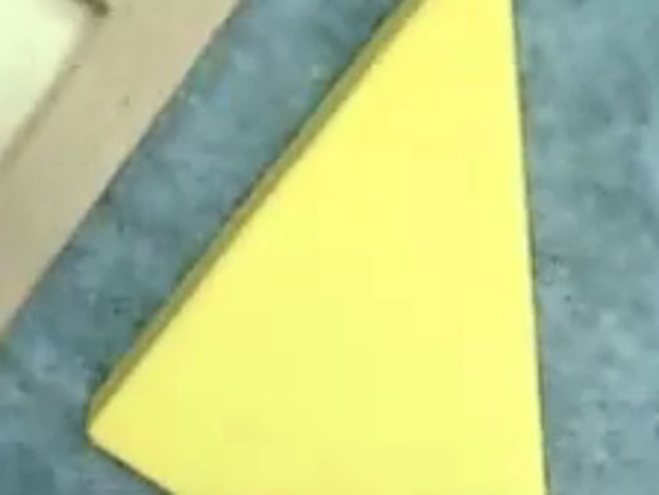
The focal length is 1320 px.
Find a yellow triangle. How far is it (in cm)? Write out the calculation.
Position in the image: (330, 390)
Opposite edges: (139, 343), (535, 315)
Size in pixels = sqrt((535 - 139)^2 + (343 - 315)^2) = 397 px
True size ≈ 4.1 cm
Depth = focal length * true size / size in pixels = 1320 * 4.1 / 397 = 13.6 cm
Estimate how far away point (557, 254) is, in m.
0.143
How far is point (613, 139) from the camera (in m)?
0.137
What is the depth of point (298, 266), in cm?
13.4
